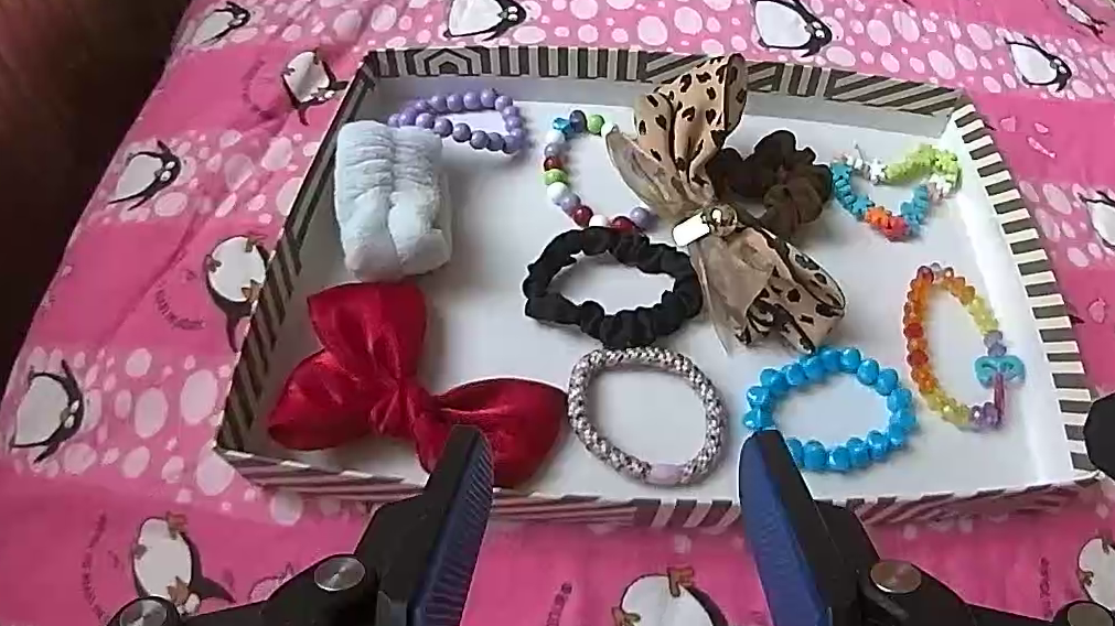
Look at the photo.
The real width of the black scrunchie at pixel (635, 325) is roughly 6.7 cm.
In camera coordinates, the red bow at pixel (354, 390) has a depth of 23.2 cm.
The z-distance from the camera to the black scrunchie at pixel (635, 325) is 26.1 cm.
